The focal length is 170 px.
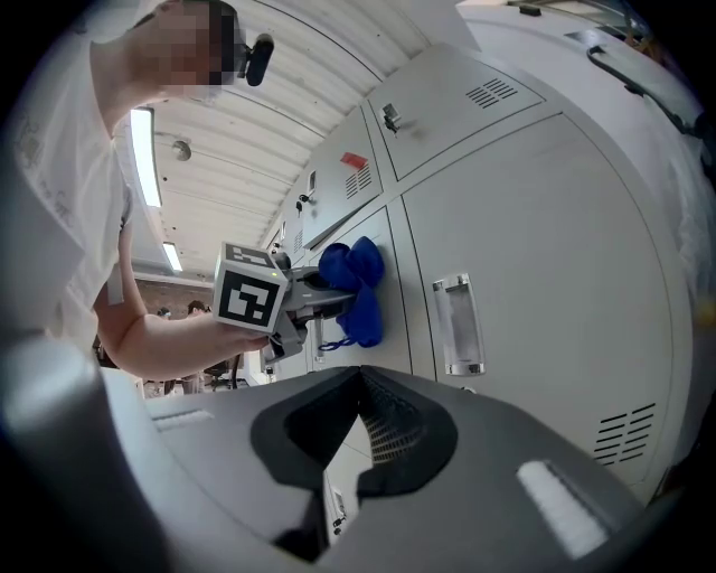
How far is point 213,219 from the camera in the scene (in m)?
2.064

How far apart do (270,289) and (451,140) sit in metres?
0.303

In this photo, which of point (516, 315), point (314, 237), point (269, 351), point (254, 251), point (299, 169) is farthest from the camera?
point (299, 169)

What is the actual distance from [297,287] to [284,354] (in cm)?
10.3

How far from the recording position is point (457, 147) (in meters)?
0.174

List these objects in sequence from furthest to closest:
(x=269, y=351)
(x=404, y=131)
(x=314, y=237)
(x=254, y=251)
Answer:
1. (x=314, y=237)
2. (x=404, y=131)
3. (x=269, y=351)
4. (x=254, y=251)

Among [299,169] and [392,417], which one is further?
[299,169]

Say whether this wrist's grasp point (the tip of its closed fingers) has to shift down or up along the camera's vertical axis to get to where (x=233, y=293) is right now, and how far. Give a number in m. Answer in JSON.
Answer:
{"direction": "up", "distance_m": 0.045}

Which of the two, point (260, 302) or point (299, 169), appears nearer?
point (260, 302)

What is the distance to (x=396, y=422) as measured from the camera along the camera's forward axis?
68 mm

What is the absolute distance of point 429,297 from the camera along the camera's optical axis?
0.192 m

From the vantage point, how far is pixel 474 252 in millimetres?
158

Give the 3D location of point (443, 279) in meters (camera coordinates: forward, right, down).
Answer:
(0.181, 0.096, -0.006)

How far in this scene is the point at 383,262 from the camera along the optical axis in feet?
0.783

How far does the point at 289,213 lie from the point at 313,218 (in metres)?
0.339

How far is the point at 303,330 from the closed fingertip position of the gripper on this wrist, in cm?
14.1

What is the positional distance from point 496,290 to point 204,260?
4748 millimetres

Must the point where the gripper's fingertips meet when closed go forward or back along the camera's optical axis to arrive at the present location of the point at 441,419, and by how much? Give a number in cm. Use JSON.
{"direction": "back", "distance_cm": 5.6}

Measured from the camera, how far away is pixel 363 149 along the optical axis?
1.074 feet

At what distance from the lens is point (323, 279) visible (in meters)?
0.236

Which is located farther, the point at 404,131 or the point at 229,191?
the point at 229,191

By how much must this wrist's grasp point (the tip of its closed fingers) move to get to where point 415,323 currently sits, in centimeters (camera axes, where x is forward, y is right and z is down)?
(9.3, 7.6, -0.5)

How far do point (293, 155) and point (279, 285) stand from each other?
2.012 metres

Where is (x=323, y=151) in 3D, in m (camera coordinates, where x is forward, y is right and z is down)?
(0.475, -0.120, -0.447)

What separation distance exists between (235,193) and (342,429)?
264.0 centimetres

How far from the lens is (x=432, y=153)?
20.3 centimetres

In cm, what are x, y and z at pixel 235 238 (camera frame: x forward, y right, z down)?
(268.8, -231.7, -85.8)
